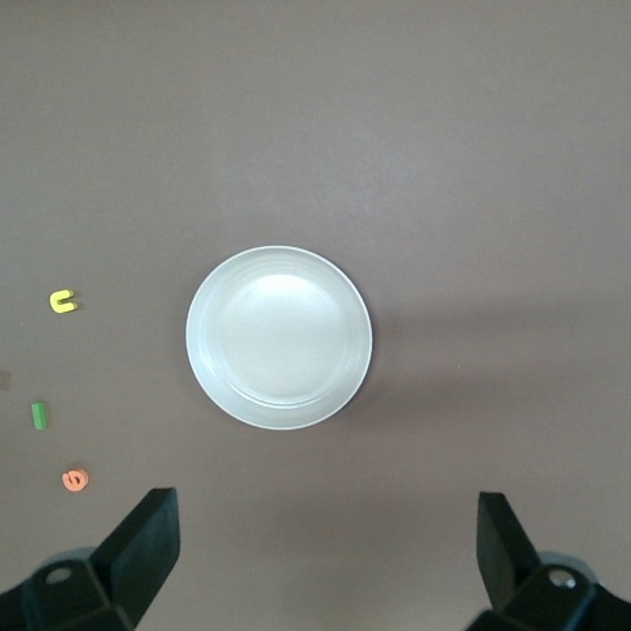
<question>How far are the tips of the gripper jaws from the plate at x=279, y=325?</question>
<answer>Approximately 0.41 m.</answer>
